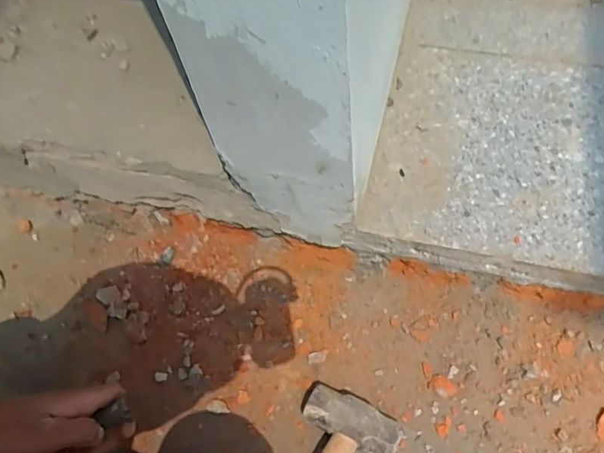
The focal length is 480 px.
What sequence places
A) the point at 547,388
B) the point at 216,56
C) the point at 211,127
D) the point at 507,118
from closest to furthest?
the point at 216,56, the point at 211,127, the point at 547,388, the point at 507,118

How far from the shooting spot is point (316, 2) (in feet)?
0.940

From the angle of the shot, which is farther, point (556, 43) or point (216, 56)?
point (556, 43)

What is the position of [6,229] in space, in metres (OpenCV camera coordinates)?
(-0.377, 0.006, 0.677)

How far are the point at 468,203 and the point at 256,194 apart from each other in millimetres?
232

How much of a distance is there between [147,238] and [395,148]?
33.6 cm

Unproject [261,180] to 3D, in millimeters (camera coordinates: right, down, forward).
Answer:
(-38, -45, 481)

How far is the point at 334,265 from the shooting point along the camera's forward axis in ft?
1.957

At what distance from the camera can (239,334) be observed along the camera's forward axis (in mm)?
574

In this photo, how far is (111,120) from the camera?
1.856 ft

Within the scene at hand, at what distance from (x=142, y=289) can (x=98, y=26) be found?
1.074ft

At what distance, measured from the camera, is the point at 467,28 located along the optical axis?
0.641 metres

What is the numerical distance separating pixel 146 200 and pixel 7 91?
0.617ft

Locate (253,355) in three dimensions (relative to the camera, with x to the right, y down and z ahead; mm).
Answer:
(-54, 150, 563)

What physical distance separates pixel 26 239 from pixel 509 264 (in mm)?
599

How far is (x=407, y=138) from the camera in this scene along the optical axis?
1.862ft

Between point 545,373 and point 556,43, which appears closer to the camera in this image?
point 545,373

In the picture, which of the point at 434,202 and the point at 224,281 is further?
the point at 224,281

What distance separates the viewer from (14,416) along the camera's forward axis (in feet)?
1.244

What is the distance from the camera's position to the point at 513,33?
0.629m

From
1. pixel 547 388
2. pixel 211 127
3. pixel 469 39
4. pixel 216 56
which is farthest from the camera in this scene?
pixel 469 39

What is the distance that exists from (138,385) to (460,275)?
39.0 centimetres

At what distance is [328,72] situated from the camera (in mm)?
331
